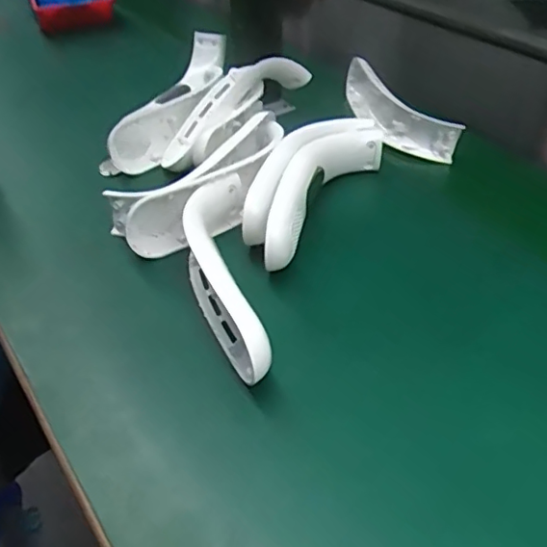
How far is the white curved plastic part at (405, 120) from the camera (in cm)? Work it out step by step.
Endpoints: (345, 82), (453, 154)
Real size ≈ 14.9 cm
Apparent size = √((453 − 345)² + (154 − 82)²) = 130 px
Focal length ≈ 590 px
Depth = focal length × real size ÷ apparent size = 590 × 14.9 ÷ 130 = 67.6 cm
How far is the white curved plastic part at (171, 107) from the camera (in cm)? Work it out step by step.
Endpoints: (215, 33), (115, 176)
Real size ≈ 19.4 cm
Apparent size = √((215 − 115)² + (176 − 33)²) = 174 px
Depth = focal length × real size ÷ apparent size = 590 × 19.4 ÷ 174 = 65.8 cm
